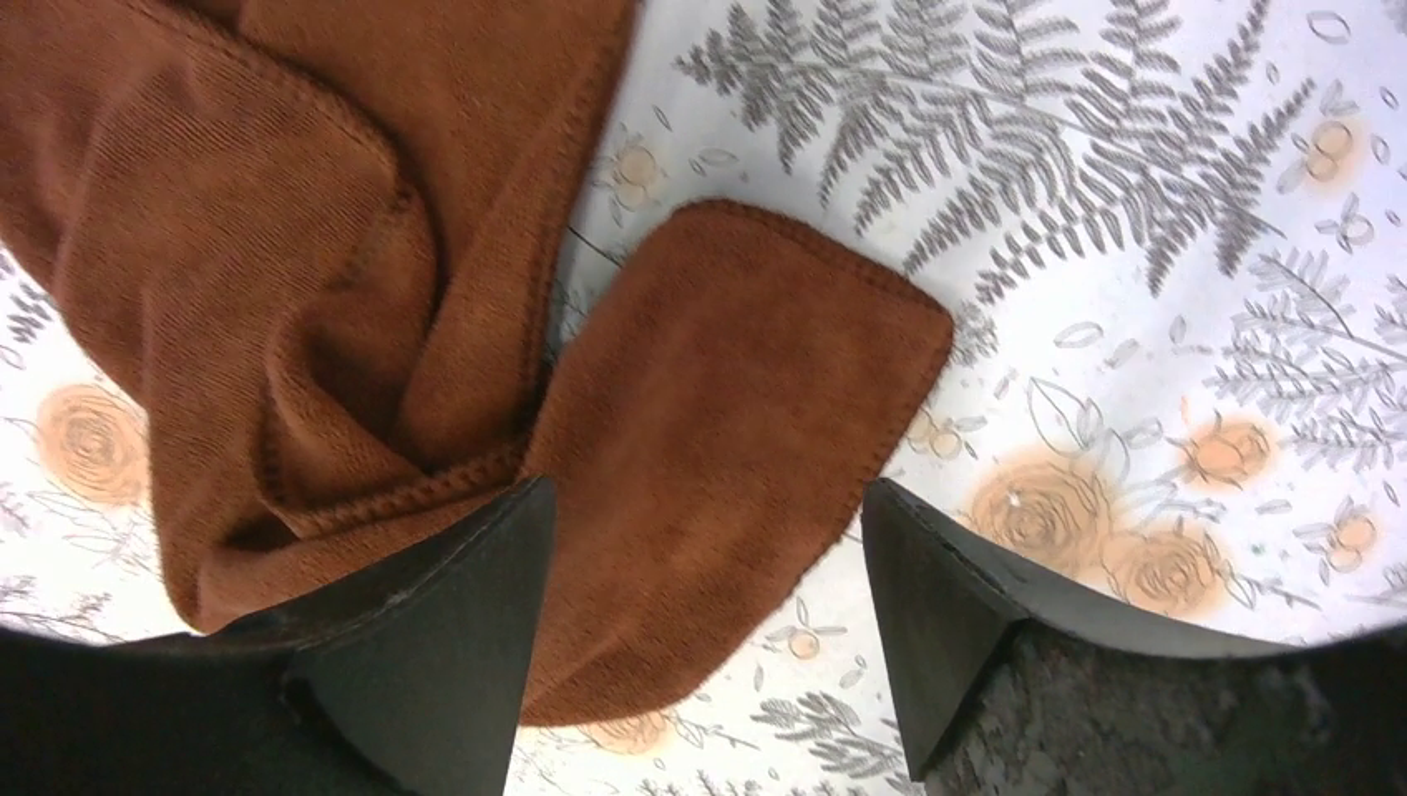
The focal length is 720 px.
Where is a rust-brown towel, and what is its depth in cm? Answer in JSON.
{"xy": [291, 169], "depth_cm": 19.1}
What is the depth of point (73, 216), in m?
0.195
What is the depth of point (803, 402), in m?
0.198
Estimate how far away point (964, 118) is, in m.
0.186
